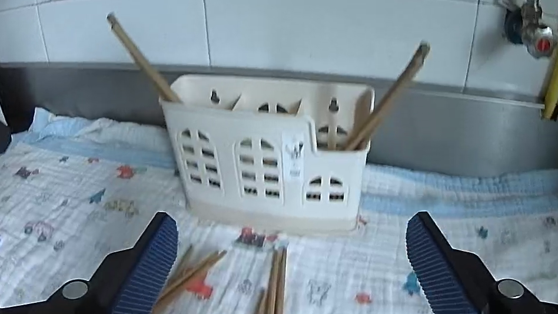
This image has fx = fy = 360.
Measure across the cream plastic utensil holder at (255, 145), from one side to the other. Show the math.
Real size ≈ 15.2 cm
Opposite edges: (260, 226), (268, 79)
Size in pixels = √((268 − 260)² + (226 − 79)²) = 147 px
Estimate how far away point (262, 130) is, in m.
0.31
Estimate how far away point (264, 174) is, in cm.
33.3
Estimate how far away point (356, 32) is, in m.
0.41
